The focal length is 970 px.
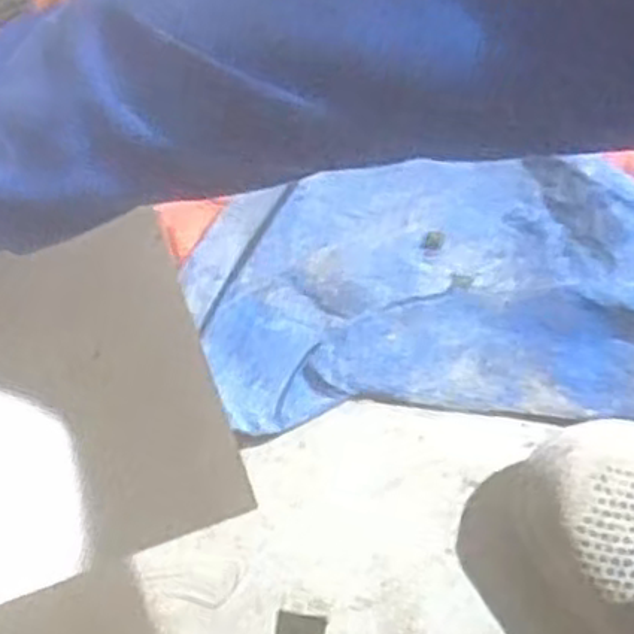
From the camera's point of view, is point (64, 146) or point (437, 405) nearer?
point (64, 146)

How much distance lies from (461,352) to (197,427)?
0.208 m

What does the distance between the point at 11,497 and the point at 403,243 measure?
29.9 cm

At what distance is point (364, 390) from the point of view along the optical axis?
0.570 m

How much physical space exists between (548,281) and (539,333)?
3.2cm

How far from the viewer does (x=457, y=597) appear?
561 mm

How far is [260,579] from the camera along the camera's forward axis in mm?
542

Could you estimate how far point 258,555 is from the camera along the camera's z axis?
1.791ft

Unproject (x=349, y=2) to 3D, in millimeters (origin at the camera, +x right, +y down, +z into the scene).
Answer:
(9, -94, 300)

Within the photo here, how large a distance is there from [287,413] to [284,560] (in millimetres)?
84

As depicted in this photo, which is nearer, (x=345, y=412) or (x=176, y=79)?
(x=176, y=79)

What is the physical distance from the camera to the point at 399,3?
297mm

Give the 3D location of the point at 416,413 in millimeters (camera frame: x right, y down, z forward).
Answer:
(57, 58, 576)

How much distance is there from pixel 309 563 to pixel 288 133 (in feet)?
1.009

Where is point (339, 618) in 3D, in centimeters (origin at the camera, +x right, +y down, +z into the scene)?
(1.2, 17.1, 54.5)

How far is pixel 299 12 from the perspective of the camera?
30.2cm

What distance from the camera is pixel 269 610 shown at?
1.762 feet

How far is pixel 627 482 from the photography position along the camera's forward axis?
52.9cm

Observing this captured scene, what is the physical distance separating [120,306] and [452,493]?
0.251 metres

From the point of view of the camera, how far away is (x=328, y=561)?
55.3cm
